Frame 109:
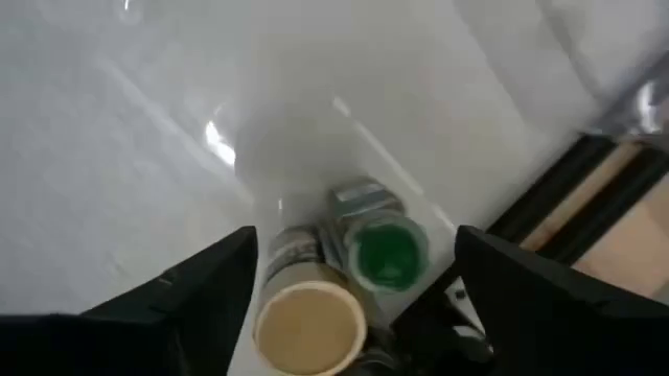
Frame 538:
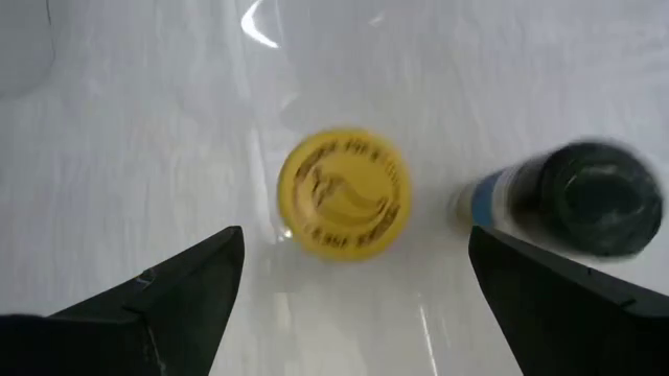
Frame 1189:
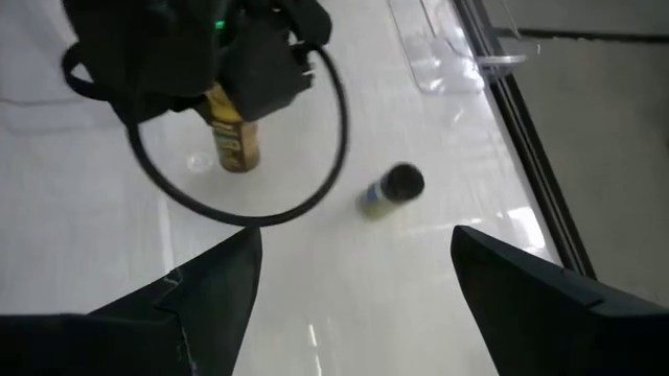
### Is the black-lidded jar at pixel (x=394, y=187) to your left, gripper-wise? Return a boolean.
False

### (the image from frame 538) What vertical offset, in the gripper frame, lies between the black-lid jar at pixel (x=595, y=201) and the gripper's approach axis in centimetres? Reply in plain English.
Go 0.9 centimetres up.

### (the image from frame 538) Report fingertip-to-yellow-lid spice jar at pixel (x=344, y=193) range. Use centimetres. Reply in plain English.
It measures 1.9 centimetres.

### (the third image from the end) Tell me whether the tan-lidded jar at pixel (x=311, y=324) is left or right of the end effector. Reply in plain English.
Looks like left.

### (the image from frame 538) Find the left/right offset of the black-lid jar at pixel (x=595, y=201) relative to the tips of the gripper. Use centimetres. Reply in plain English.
Approximately 8.3 centimetres right.

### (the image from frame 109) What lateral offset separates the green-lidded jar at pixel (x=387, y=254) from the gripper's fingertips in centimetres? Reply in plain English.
Should be 2.2 centimetres right.

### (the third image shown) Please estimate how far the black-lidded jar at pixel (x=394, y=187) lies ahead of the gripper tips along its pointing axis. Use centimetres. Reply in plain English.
25.5 centimetres in the pointing direction.

